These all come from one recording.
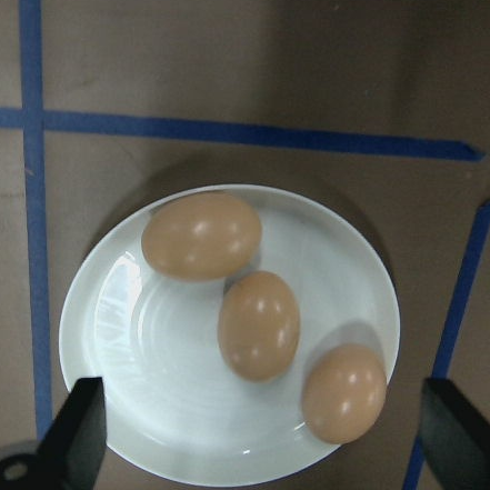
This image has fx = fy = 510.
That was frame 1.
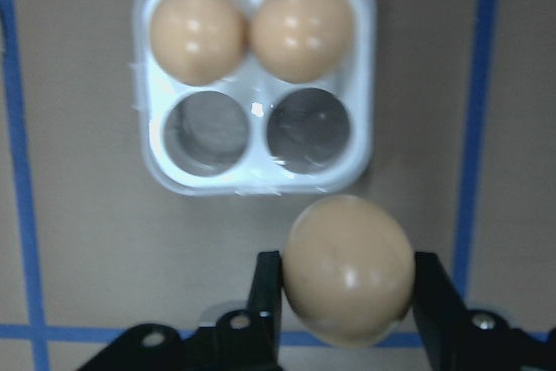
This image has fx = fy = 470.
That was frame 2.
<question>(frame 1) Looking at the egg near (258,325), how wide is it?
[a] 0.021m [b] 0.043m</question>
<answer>[b]</answer>
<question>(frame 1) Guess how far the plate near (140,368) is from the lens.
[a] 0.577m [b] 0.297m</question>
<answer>[b]</answer>
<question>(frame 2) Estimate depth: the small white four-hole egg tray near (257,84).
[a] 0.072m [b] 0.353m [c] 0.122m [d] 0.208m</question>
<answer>[d]</answer>
